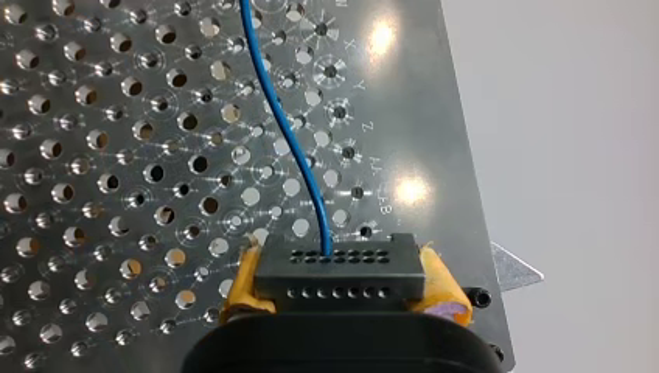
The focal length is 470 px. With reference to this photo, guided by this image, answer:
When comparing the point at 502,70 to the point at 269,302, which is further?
the point at 502,70

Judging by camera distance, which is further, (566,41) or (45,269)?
(566,41)

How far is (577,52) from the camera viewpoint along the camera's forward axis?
25.7cm

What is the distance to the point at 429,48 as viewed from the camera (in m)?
0.232

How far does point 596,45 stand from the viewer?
0.848 feet

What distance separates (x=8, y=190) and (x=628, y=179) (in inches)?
12.44

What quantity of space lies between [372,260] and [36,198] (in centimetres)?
17.0

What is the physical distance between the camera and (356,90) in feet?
0.747

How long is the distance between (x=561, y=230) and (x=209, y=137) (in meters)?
0.196

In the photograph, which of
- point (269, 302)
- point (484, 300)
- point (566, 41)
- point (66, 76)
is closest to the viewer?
point (269, 302)

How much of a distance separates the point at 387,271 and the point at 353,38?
151 millimetres

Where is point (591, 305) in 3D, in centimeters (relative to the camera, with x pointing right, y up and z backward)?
(14.7, -6.0, -26.5)

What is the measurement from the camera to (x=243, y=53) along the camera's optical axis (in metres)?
0.219

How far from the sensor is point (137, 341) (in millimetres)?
216

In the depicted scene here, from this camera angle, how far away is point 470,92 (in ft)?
0.816

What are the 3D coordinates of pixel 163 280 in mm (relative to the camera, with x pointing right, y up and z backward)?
(-77, -37, -217)

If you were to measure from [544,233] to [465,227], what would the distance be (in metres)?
0.056

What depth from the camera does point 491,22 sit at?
0.815ft

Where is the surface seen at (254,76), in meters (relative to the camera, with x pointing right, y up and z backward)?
(-0.036, 0.058, -0.220)

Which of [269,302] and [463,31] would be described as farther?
[463,31]

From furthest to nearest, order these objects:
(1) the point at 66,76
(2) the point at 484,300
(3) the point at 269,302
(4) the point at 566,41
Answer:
(4) the point at 566,41 > (2) the point at 484,300 > (1) the point at 66,76 > (3) the point at 269,302

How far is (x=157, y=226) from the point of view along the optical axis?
216 millimetres

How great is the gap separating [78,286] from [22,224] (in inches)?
1.43
